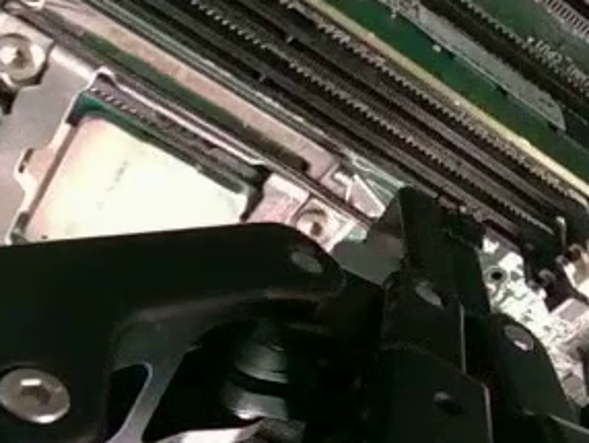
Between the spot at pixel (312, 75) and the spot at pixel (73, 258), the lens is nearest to the spot at pixel (73, 258).
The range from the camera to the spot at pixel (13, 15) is 162 millimeters.
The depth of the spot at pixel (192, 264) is 101 millimeters.
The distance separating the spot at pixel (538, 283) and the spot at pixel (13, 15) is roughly 118 millimeters.
